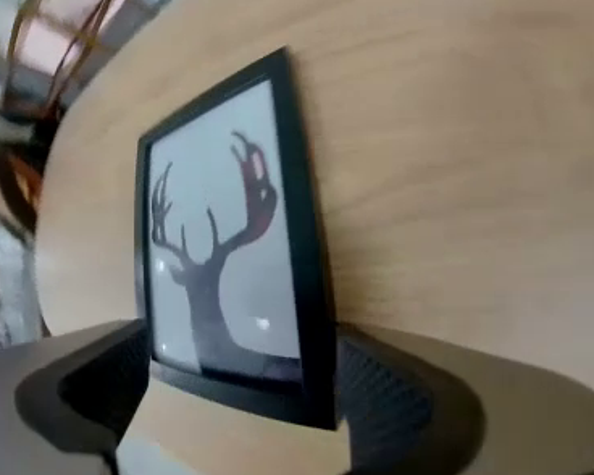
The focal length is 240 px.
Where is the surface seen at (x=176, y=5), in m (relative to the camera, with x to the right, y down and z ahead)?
(-0.134, -0.288, 0.199)

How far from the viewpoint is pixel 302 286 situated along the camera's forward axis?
12.3 cm

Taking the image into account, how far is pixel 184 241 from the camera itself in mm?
160

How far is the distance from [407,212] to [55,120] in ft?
4.935

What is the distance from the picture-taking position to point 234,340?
139 millimetres

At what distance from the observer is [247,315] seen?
0.446ft

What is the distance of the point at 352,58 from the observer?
118 millimetres

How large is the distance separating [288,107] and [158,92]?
0.532 ft

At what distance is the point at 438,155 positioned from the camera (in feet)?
0.337

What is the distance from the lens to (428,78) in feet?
0.339

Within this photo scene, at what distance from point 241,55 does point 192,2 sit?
150 millimetres

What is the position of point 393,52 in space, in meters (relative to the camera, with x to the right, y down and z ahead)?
(0.056, -0.095, 0.110)

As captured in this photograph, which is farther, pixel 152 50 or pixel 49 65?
pixel 49 65

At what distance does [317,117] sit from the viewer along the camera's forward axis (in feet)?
0.414

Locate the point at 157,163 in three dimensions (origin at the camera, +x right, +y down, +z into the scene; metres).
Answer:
(-0.118, -0.062, 0.180)

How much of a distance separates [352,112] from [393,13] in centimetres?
7.0

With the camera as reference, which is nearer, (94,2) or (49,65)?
(94,2)

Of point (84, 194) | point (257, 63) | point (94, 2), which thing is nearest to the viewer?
point (257, 63)

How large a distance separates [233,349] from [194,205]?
98 millimetres

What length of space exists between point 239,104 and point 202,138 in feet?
0.124

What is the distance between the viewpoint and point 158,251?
6.77 inches

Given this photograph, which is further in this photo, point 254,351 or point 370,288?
point 254,351

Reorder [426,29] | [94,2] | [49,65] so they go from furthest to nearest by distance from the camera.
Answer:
[49,65] > [94,2] > [426,29]
